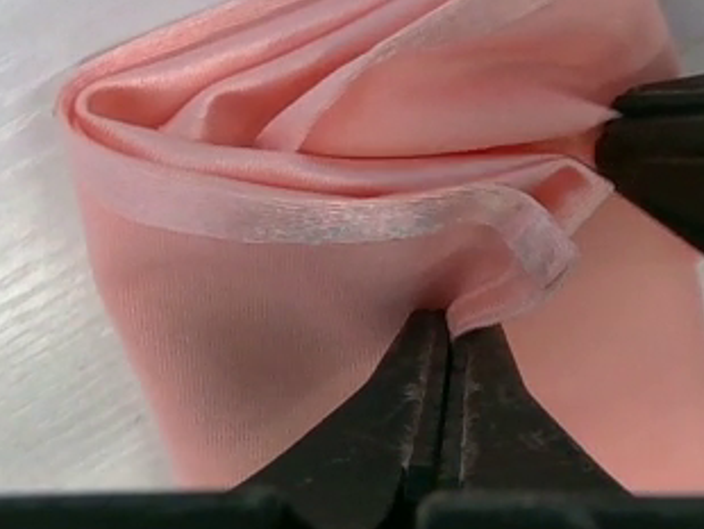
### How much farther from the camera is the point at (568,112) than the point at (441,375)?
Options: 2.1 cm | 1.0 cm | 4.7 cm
2.1 cm

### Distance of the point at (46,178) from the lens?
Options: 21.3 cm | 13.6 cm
13.6 cm

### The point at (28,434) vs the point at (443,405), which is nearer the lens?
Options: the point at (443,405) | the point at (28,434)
the point at (443,405)

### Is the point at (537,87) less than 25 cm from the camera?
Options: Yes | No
Yes

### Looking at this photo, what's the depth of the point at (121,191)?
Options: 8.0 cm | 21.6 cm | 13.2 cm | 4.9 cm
13.2 cm

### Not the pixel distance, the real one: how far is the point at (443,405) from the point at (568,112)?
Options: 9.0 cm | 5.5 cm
5.5 cm

